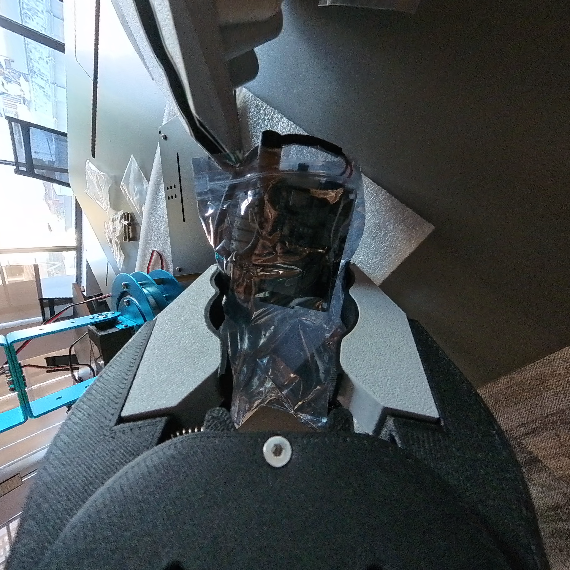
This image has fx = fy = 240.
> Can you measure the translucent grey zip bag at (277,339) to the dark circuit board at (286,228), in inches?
2.2 inches
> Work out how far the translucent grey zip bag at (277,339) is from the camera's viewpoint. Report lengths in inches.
4.8 inches
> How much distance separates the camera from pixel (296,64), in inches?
6.0 inches
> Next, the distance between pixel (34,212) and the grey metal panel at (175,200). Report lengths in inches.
165.4 inches
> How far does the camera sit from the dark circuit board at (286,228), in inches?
4.4 inches
